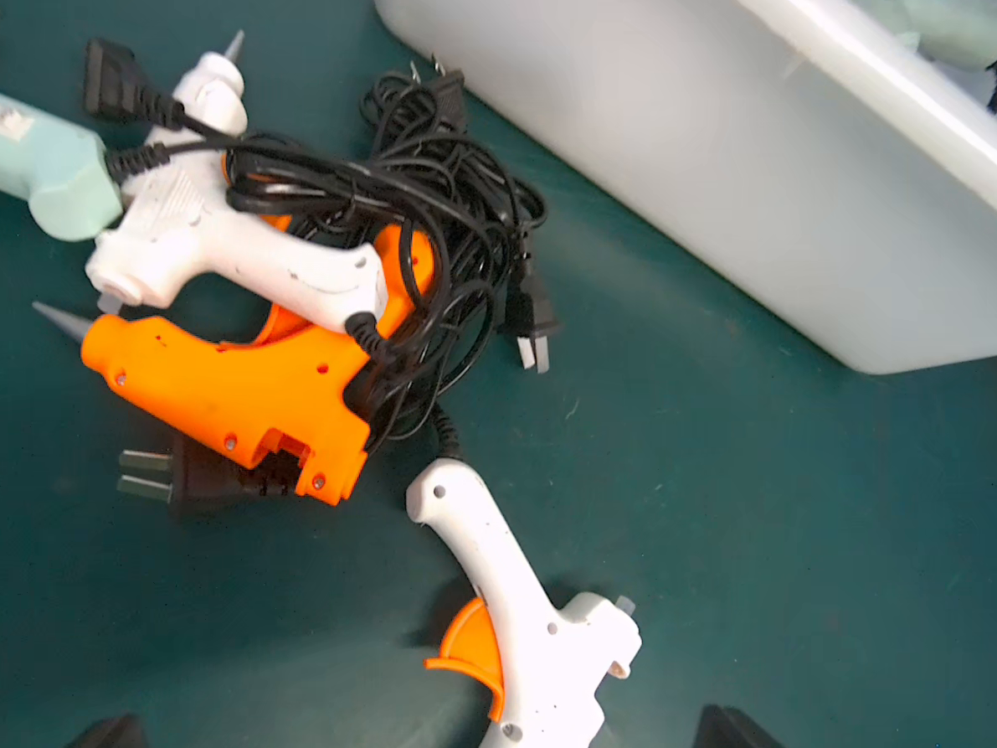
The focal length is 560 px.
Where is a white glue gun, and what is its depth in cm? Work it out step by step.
Position in the image: (539, 652)
Endpoints: (426, 665), (640, 645)
Span in pixels = √((640 − 426)² + (665 − 645)²) = 215 px
Physical span ≈ 8.2 cm
Depth = focal length × physical span ÷ span in pixels = 560 × 8.2 ÷ 215 = 21.4 cm
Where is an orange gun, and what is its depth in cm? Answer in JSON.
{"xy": [254, 397], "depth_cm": 18.4}
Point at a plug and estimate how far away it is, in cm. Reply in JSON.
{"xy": [528, 324], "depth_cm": 22.5}
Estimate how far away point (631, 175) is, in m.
0.261
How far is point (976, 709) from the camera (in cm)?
27.3
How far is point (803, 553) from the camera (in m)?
0.265
